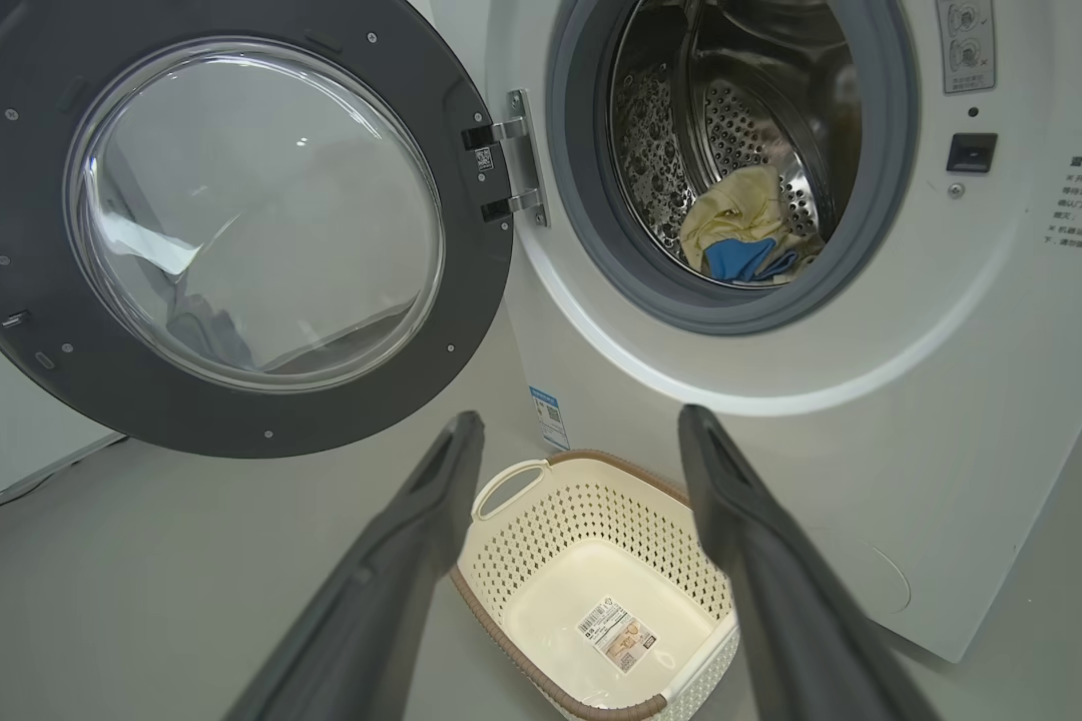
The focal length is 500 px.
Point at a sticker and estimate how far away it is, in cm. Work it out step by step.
Location: (612, 629)
Edges: (591, 611), (642, 657)
Apparent size = sqrt((642 - 591)**2 + (657 - 611)**2) = 69 px
Real size ~ 7.2 cm
Depth = focal length * real size / apparent size = 500 * 7.2 / 69 = 52.2 cm
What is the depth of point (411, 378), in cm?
52.1
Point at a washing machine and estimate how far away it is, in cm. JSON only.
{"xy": [269, 183], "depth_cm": 38.1}
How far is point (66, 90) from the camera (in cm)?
31.5
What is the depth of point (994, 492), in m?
0.331
